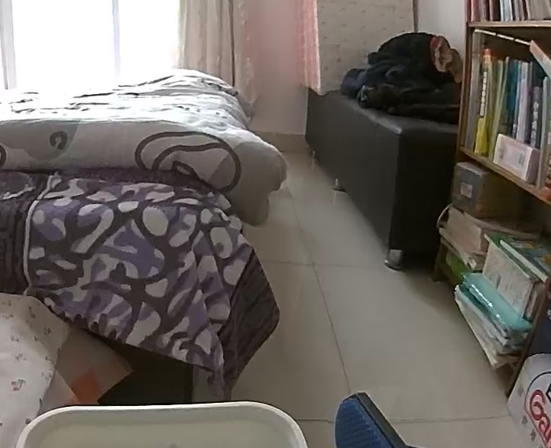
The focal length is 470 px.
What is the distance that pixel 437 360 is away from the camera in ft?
3.022

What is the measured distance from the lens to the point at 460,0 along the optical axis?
4.970ft

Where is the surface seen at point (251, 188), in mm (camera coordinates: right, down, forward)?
(-34, -52, 699)

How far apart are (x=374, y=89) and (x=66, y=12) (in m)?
1.943

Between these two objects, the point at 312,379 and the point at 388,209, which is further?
the point at 388,209

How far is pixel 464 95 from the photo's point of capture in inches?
43.31

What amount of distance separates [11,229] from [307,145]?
2190 millimetres

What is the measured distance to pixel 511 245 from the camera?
89.5 cm

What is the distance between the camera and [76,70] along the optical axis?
2.486 m

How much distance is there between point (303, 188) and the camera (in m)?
1.985

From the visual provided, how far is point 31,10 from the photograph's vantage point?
2.326 meters

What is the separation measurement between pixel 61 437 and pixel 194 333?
22.8cm

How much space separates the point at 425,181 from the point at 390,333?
1.346 ft

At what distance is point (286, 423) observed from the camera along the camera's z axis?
1.191 feet

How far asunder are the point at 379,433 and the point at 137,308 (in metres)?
0.476

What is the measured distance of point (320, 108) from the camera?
219.1 centimetres

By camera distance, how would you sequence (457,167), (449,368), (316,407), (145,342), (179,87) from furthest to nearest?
1. (179,87)
2. (457,167)
3. (449,368)
4. (316,407)
5. (145,342)

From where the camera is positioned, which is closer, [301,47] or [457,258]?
[457,258]

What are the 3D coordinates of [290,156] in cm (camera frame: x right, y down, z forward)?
(8.9, -35.9, 251.8)

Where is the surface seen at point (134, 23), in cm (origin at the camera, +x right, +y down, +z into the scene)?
(-72.7, -115.3, 241.7)

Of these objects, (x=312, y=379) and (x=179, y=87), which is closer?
(x=312, y=379)

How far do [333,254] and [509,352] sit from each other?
2.133 ft

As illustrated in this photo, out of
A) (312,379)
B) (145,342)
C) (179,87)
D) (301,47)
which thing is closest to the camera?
(145,342)
